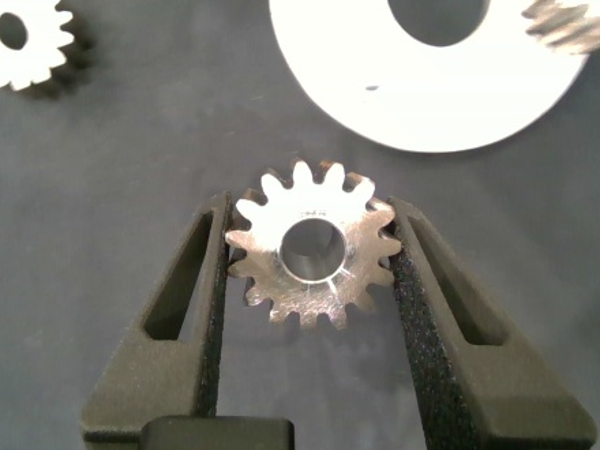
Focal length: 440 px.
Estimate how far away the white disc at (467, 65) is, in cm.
18.6
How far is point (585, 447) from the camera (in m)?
0.06
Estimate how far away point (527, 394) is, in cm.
6.8
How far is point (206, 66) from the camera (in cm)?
18.8
